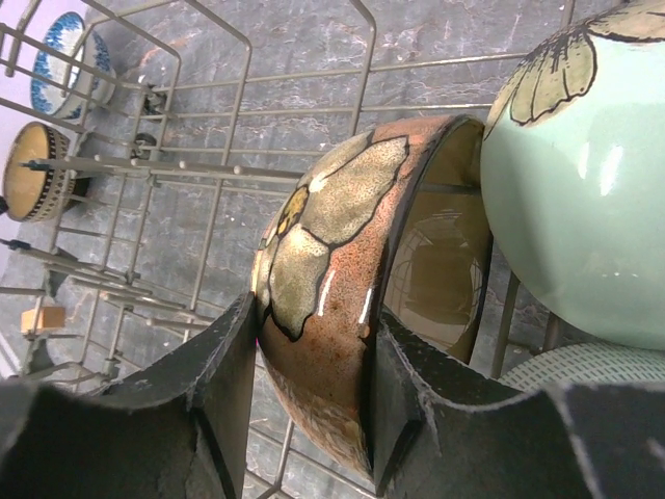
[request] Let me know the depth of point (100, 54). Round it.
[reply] About 46 centimetres
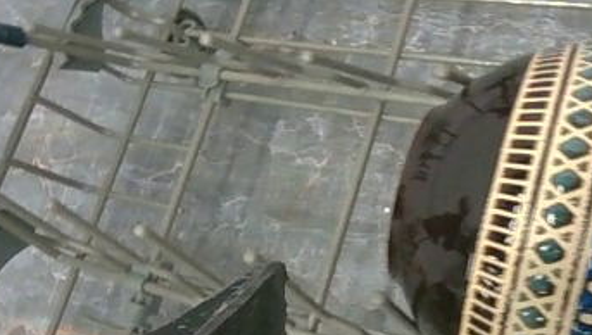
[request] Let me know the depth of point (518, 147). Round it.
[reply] About 17 centimetres
